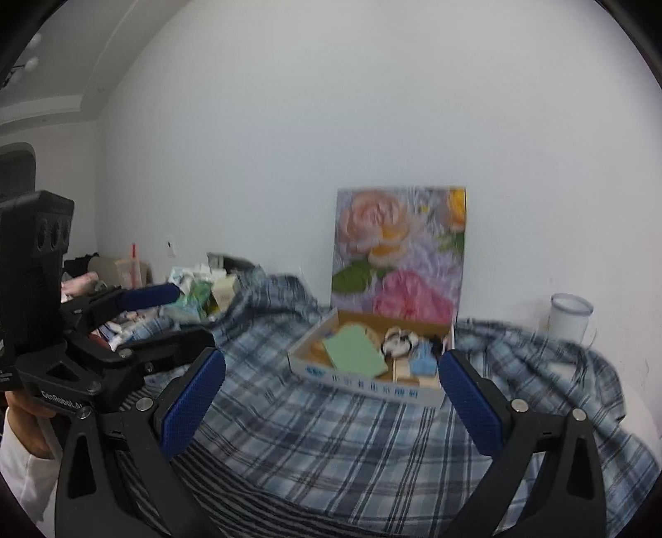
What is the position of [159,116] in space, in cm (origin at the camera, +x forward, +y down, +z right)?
(88.8, -82.0, -87.7)

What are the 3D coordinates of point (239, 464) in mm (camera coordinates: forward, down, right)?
(212, 207, -101)

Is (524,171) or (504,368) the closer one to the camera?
(504,368)

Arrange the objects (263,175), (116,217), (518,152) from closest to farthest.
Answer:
(518,152) → (263,175) → (116,217)

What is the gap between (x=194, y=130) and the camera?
30.74 inches

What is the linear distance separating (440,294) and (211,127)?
90.8cm

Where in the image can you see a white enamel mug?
[570, 319]

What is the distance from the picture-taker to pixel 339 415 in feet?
0.969

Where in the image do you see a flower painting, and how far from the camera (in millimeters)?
(399, 253), 516 millimeters

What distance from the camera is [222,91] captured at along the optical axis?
27.03 inches

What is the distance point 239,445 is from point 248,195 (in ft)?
2.201

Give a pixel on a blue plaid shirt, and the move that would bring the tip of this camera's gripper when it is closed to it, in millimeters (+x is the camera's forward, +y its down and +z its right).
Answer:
(331, 439), offset (126, 155, 0)

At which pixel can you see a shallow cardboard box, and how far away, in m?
[364,387], 0.323 m

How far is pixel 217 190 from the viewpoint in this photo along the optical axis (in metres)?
0.778

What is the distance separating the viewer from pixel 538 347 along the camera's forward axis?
0.317 m

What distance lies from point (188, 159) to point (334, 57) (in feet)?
2.205

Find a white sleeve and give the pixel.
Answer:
(25, 451)

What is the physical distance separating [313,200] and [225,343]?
1.310ft

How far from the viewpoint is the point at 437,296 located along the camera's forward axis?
1.571 feet

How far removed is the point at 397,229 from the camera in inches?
20.31

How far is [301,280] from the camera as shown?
685 mm

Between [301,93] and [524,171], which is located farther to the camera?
[301,93]
